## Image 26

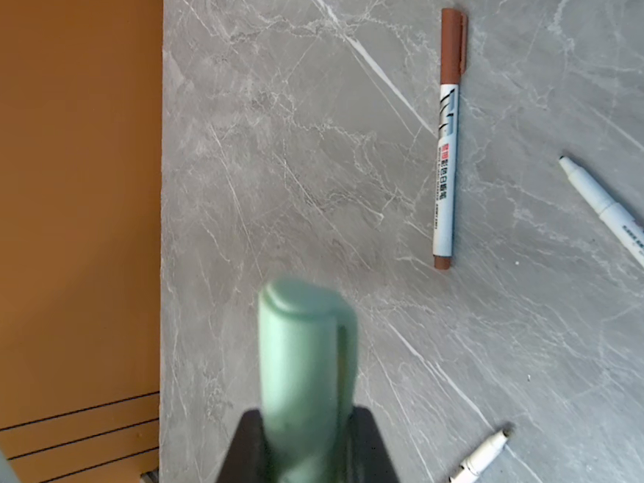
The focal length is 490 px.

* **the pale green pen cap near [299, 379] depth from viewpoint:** 8.3 cm
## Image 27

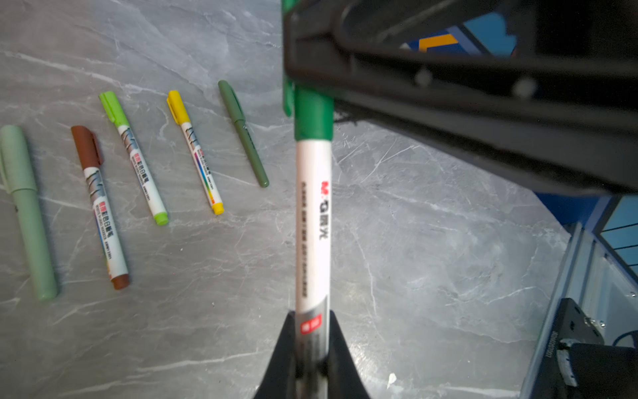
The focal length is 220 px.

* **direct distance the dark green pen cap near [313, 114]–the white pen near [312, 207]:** 2.3 cm
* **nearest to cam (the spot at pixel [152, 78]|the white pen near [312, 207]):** the white pen near [312, 207]
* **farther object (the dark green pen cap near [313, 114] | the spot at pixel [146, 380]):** the spot at pixel [146, 380]
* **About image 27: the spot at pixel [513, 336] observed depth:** 28.1 cm
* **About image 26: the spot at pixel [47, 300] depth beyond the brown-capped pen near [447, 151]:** 37.8 cm
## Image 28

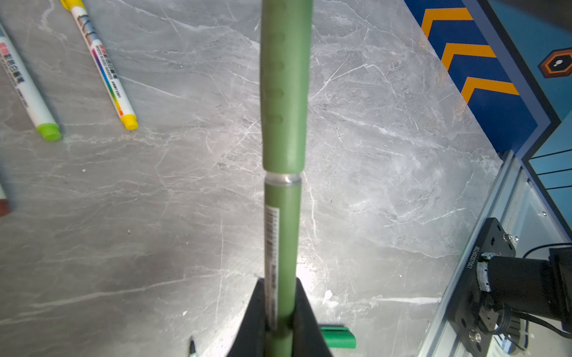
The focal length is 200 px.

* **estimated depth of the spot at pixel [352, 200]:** 23.2 cm
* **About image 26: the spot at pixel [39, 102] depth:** 62.4 cm
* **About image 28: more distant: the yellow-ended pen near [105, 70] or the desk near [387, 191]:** the desk
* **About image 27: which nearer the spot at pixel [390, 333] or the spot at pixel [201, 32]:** the spot at pixel [390, 333]
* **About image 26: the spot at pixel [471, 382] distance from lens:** 29.4 cm
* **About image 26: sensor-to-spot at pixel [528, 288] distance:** 26.1 cm
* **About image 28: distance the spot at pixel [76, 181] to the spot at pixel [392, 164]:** 32.5 cm
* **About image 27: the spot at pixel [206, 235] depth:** 20.6 cm
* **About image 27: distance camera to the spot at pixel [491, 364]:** 25.4 cm
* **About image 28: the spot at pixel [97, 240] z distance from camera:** 13.7 cm
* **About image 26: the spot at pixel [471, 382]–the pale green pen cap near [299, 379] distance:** 23.4 cm
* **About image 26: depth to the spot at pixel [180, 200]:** 62.0 cm
